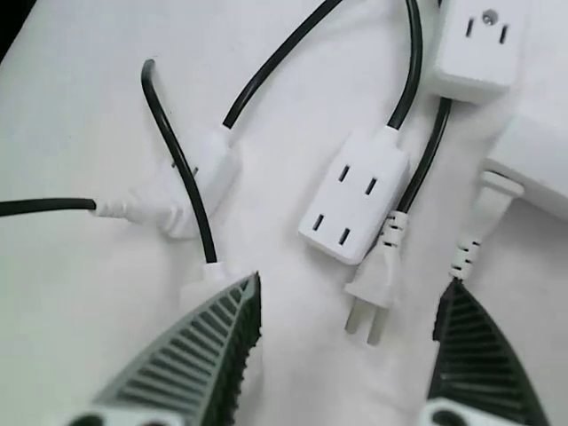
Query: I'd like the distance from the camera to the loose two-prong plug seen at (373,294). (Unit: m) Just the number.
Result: 0.152
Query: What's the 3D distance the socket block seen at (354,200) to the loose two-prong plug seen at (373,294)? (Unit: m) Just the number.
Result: 0.036
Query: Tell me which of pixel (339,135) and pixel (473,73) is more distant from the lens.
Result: pixel (339,135)
